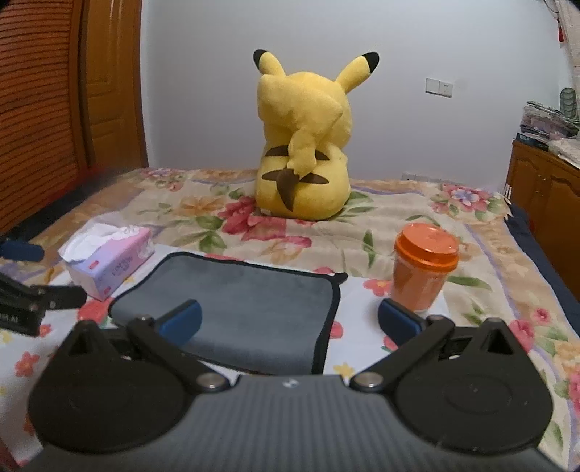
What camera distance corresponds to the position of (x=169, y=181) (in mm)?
857

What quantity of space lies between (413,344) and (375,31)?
1653 millimetres

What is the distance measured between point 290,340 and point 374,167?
1458mm

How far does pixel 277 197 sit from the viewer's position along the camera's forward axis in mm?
610

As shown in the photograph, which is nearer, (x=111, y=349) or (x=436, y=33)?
(x=111, y=349)

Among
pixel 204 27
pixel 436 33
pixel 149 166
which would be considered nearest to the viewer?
pixel 436 33

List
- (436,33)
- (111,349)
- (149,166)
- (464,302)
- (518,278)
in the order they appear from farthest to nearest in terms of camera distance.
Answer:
(149,166), (436,33), (518,278), (464,302), (111,349)

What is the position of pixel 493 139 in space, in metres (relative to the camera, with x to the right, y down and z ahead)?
(1.266, -0.614, 1.252)

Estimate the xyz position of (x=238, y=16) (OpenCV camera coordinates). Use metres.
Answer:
(-0.321, -1.335, 1.197)

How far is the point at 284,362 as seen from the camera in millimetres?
264

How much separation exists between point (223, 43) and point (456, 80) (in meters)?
1.423

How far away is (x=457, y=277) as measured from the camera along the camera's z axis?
1.465ft

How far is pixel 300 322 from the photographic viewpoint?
0.324 metres

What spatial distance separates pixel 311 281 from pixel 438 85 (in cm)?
148.4

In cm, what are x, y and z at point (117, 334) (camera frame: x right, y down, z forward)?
(-6.3, 3.5, 7.7)

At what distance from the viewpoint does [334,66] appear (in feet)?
4.230

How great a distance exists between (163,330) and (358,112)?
1575mm

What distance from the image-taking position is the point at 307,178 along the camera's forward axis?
0.591m

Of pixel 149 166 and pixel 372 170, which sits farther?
pixel 149 166

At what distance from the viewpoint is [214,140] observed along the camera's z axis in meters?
1.640

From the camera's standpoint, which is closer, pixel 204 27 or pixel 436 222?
pixel 436 222

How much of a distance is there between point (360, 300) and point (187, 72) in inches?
69.18

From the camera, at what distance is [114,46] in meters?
1.115
